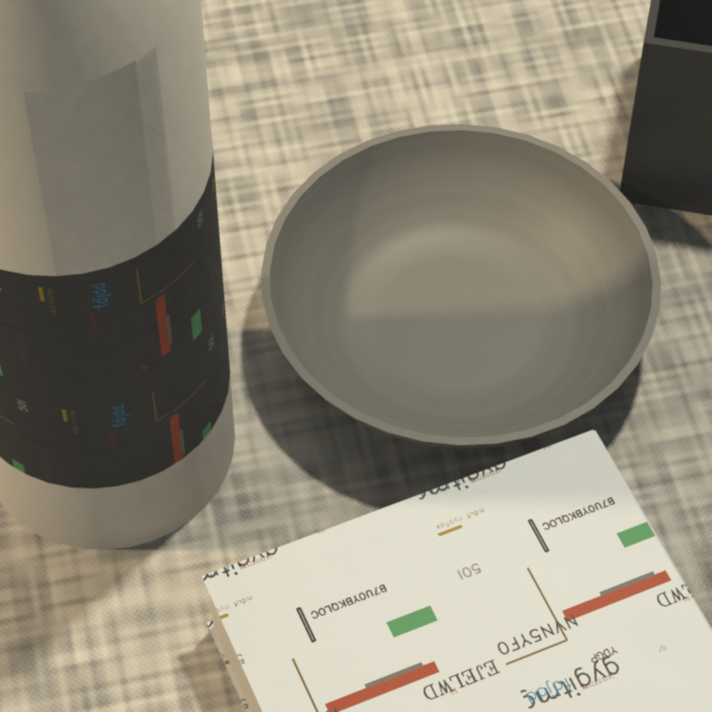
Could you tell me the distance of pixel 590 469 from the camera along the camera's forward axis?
731mm

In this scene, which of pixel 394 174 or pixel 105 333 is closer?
pixel 105 333

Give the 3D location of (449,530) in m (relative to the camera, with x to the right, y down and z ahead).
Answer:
(0.030, 0.056, 0.718)

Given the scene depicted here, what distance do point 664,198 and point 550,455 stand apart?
0.469 feet

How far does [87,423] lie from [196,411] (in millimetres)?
41

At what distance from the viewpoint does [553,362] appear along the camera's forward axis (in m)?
0.790

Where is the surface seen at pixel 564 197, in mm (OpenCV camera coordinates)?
(76, -58, 813)

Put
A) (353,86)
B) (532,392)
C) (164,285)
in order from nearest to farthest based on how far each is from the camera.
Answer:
(164,285) → (532,392) → (353,86)

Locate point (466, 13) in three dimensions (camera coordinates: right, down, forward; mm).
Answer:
(44, -138, 892)

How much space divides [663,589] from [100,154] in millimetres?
241

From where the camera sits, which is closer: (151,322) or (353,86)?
(151,322)

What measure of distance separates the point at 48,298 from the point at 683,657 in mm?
228

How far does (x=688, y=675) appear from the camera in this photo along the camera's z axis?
2.259 feet

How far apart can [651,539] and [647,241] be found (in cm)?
12.3

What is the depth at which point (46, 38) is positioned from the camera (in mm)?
554

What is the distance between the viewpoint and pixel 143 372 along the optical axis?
673 millimetres

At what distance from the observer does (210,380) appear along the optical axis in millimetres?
710

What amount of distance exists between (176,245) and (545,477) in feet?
0.532

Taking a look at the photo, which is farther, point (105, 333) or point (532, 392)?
point (532, 392)

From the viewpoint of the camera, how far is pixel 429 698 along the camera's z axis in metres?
0.684

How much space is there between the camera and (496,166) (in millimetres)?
820

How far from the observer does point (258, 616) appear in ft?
2.296

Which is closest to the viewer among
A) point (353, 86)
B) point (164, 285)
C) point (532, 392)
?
point (164, 285)
